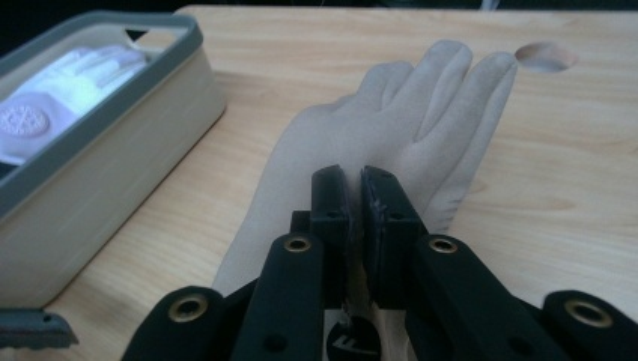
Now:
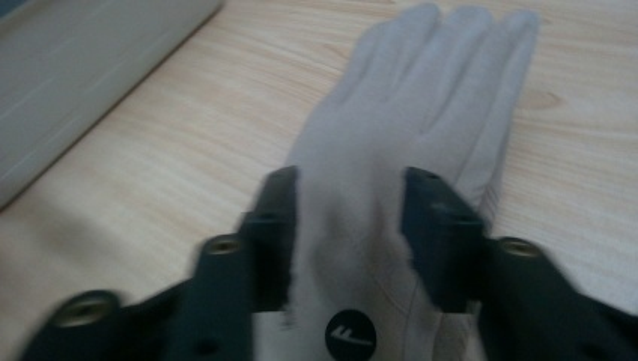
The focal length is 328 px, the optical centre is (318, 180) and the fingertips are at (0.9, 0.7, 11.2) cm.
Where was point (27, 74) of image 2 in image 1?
[85, 190]
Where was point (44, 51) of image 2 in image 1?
[97, 172]
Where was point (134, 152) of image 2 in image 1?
[163, 242]
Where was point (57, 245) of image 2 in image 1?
[104, 321]
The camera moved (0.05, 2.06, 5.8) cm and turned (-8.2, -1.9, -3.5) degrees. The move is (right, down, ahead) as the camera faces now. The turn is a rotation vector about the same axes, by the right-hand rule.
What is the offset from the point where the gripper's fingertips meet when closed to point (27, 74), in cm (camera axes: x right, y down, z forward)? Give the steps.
In image 1: (85, 190)
Lens distortion: small
With the camera's turn undone = (85, 190) rotated by (8.2, 1.9, 3.5) degrees = (100, 129)
Disparity in x = 100 − 27 = 73 px
Pixels from centre = 100 − 318 = -218 px
Depth = (focal length × move right − pixels from centre × move ahead) ÷ disparity = (328 × 0.05 − (-218) × 5.8) ÷ 73 = (16.4 − (-1264.4)) ÷ 73 = 1280.8 ÷ 73 = 17.5 cm
Right of the camera = (x − centre x) × depth ÷ focal length = (27 − 318) × 17.5 ÷ 328 = -15.5 cm
Down from the camera = (y − centre y) × depth ÷ focal length = (74 − 180) × 17.5 ÷ 328 = -5.7 cm
Offset = (right, down, depth) − fingertips = (-15.5, -5.7, 17.5) − (0.9, 0.7, 11.2) = (-16.4, -6.4, 6.3) cm
Would closing now pinch that exact spot? no
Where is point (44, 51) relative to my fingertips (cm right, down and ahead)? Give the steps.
In image 1: (97, 172)
Lens distortion: small
With the camera's turn undone = (97, 172) rotated by (8.2, 1.9, 3.5) degrees = (111, 112)
Disparity in x = 111 − 44 = 67 px
Pixels from centre = 111 − 318 = -207 px
Depth = (focal length × move right − pixels from centre × move ahead) ÷ disparity = (328 × 0.05 − (-207) × 5.8) ÷ 67 = (16.4 − (-1200.6)) ÷ 67 = 1217 ÷ 67 = 18.2 cm
Right of the camera ≈ -15.4 cm
Down from the camera ≈ -7.2 cm
Offset = (right, down, depth) − fingertips = (-15.4, -7.2, 18.2) − (0.9, 0.7, 11.2) = (-16.3, -7.9, 7.0) cm
Would closing now pinch that exact spot? no
